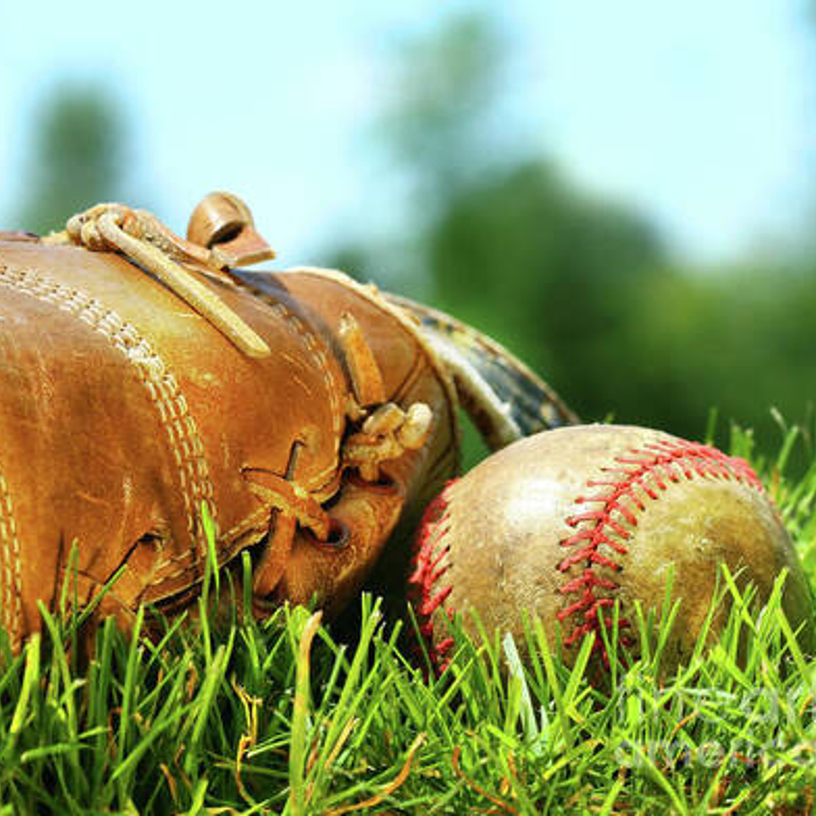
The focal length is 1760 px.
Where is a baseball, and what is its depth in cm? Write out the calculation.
Pixel: (598, 542)
Edge pixels: (415, 563), (781, 525)
Apparent size = √((781 − 415)² + (563 − 525)²) = 368 px
Physical size ≈ 6.9 cm
Depth = focal length × physical size ÷ apparent size = 1760 × 6.9 ÷ 368 = 33.0 cm
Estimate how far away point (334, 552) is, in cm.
34.1
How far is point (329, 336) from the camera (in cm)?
36.6
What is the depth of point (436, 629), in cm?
33.3
